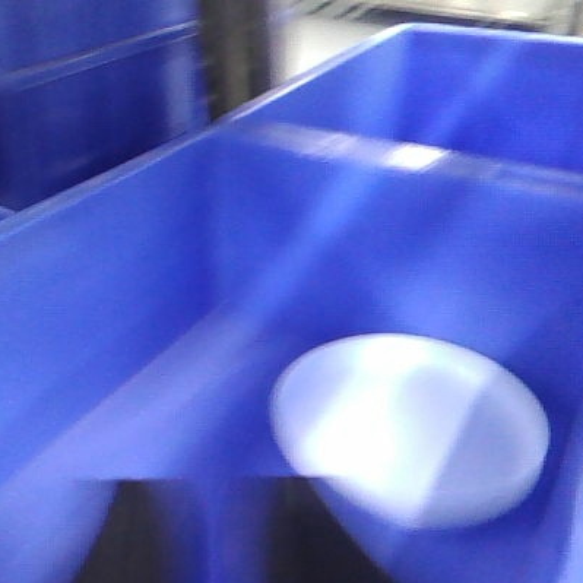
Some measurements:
Is the white plate more than 9.1 cm wide, edge to edge?
Answer:
yes
How far is the blue bin from me, looking through this camera?
Answer:
47.4 cm
